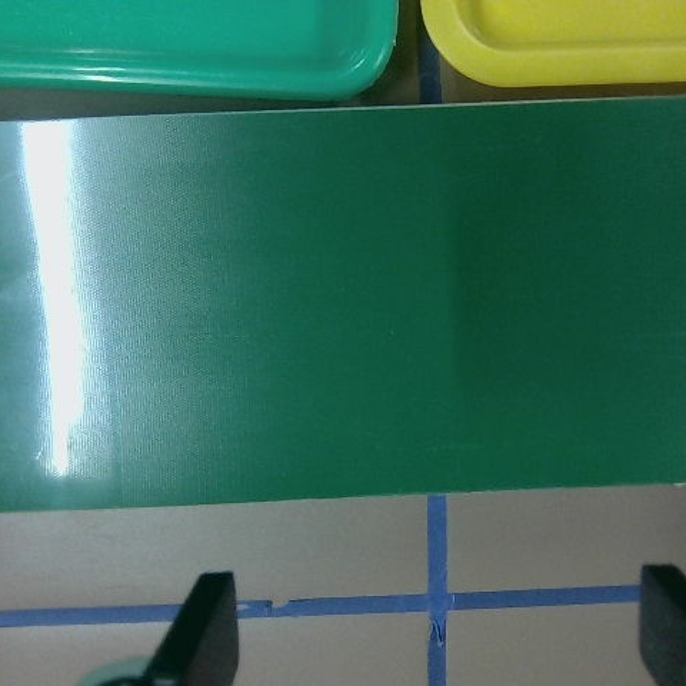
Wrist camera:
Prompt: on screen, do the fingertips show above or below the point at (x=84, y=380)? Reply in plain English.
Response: In the picture, the fingertips are below the point at (x=84, y=380).

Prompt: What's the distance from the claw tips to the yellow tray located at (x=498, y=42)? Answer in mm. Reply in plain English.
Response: From the fingertips, the distance to the yellow tray comes to 233 mm.

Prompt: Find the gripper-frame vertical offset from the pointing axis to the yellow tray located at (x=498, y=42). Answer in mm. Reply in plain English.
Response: In the gripper's own frame, the vertical correction needed to align with the yellow tray located at (x=498, y=42) is 174 mm up.

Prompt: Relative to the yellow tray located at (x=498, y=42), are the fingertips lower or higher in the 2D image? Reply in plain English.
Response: In the 2D image, the fingertips appear lower than the yellow tray located at (x=498, y=42).

